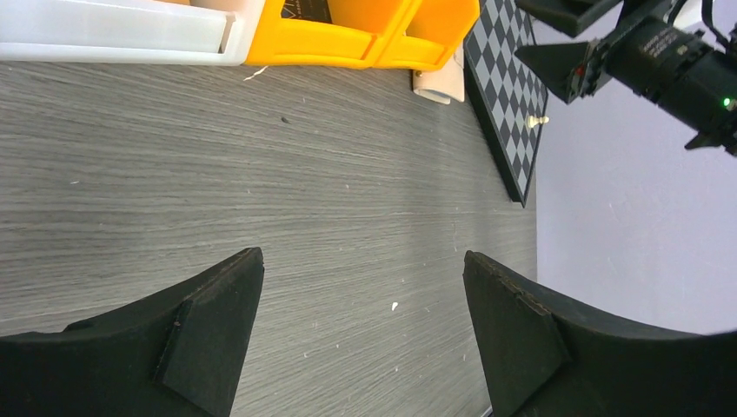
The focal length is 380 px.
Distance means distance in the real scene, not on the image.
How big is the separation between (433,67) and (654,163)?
1.798 ft

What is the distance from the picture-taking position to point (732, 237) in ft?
1.999

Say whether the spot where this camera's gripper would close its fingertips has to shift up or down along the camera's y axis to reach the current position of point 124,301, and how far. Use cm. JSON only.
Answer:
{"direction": "down", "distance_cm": 2.7}

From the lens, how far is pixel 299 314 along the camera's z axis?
0.273 meters

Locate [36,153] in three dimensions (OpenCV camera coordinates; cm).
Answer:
(-14.4, -2.4, 16.1)

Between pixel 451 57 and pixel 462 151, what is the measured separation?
0.423ft

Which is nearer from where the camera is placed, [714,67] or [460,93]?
[714,67]

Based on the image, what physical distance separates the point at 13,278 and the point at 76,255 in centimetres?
2.2

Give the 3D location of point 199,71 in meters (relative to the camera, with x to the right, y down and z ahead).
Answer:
(-0.099, -0.081, 0.219)

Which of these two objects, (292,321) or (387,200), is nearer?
(292,321)

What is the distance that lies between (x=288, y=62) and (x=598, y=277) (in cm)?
73.3

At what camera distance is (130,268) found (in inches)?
7.41

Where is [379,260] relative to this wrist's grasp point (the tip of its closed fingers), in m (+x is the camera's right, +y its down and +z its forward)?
(0.013, 0.029, 0.201)

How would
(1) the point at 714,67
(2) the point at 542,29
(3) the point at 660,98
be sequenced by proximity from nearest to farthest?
(1) the point at 714,67 < (3) the point at 660,98 < (2) the point at 542,29

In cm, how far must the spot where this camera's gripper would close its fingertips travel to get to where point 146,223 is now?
12.2

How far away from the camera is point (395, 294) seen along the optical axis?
1.207 feet

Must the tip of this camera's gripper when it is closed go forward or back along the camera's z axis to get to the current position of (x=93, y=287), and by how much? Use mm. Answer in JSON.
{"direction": "forward", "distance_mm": 26}

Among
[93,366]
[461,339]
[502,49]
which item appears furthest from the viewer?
[502,49]

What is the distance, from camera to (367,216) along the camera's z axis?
33.8 cm

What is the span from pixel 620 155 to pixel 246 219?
0.734 metres

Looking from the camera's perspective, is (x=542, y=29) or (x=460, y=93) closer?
(x=460, y=93)

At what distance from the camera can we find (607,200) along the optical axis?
2.349 feet

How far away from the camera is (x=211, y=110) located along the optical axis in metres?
0.224

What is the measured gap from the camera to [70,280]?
0.169 metres

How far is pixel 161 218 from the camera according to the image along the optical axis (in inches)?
7.88

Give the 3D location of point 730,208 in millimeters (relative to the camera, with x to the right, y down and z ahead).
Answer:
(595, -2, 611)

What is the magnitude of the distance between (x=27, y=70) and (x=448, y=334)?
43.8 centimetres
